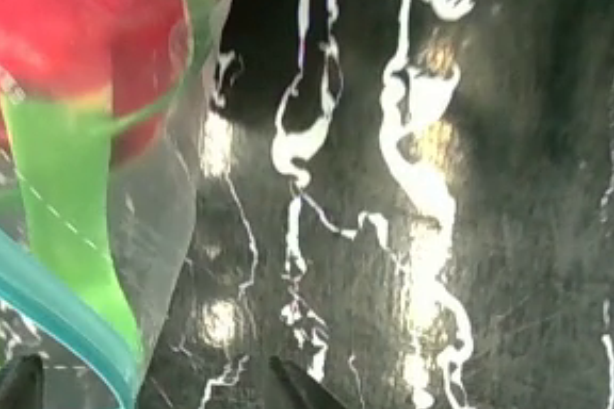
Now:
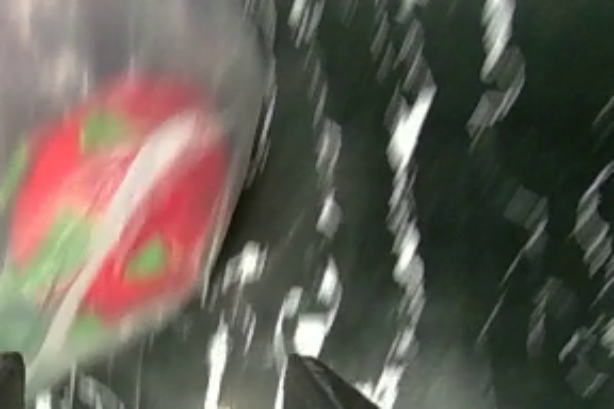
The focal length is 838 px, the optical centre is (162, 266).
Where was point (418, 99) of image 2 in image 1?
out of view
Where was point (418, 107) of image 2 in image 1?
out of view
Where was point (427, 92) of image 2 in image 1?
out of view
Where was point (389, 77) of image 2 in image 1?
out of view
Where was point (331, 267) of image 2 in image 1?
out of view
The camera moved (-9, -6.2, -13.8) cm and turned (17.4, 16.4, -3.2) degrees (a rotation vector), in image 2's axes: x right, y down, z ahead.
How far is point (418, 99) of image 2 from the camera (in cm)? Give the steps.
Same point in image 1: out of view, so can't triangulate
Depth by eye ≈ 38.6 cm
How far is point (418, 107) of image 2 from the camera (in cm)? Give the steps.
Same point in image 1: out of view, so can't triangulate
Depth by eye ≈ 38.6 cm
